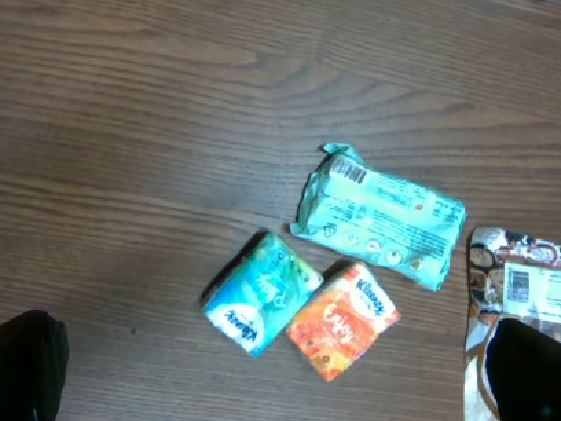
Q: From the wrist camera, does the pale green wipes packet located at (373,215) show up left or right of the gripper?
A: Right, no doubt.
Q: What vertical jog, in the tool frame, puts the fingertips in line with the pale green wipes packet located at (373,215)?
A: For the arm to point straight at the pale green wipes packet located at (373,215), its up/down shift in the end effector's frame is 0.096 meters down.
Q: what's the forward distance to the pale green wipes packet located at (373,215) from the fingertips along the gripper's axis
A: The pale green wipes packet located at (373,215) is 0.214 meters ahead.
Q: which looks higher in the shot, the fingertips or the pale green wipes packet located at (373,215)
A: The pale green wipes packet located at (373,215) is higher in the shot.
